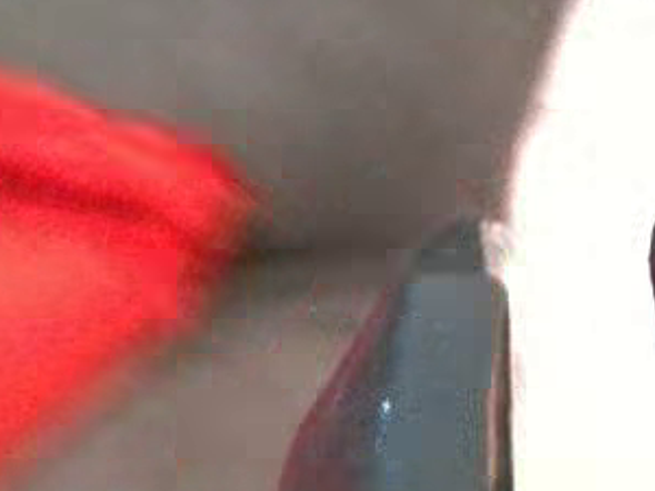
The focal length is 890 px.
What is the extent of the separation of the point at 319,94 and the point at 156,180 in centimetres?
8.7

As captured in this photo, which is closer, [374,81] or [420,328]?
[420,328]

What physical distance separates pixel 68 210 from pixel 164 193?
0.044 metres

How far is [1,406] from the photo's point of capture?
1.287 feet

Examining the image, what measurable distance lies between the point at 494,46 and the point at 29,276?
0.799 ft

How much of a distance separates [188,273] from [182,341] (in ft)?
0.121

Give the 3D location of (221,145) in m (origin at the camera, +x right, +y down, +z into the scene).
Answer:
(-0.050, -0.049, 0.445)

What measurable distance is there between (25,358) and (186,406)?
0.072m

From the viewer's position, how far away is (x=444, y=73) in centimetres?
43.7

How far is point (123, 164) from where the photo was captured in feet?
1.416

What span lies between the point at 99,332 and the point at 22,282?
0.039m

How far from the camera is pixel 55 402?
408 mm

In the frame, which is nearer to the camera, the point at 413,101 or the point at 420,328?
the point at 420,328

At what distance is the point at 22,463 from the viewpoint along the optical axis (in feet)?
1.302

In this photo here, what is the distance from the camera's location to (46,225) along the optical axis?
16.82 inches

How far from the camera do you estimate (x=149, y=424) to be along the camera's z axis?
0.412 meters

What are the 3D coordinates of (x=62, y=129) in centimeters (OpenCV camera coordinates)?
(-12.2, -5.4, 43.6)

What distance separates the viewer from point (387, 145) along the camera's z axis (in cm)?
44.7

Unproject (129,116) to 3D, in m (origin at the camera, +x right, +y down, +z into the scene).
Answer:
(-0.093, -0.062, 0.445)

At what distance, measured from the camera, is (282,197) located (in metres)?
0.456
